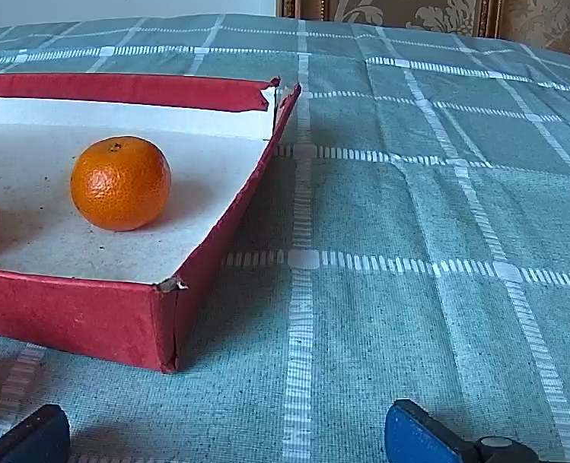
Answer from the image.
(1) depth of the spot at (159, 391)
Solution: 16.7 cm
(2) Depth estimate for the spot at (218, 158), please.
Solution: 30.2 cm
(3) Is it the case that the spot at (465, 204) is closer to the camera than the spot at (110, 229)? Write 1 for yes and 0 for no.
Solution: 0
(4) Please give distance of the spot at (465, 204) from the spot at (159, 391).
Solution: 18.2 cm
(5) Find the depth of the spot at (206, 160).
Solution: 29.9 cm
(6) Estimate the true distance between the spot at (218, 158) and the spot at (110, 229).
Solution: 8.6 cm
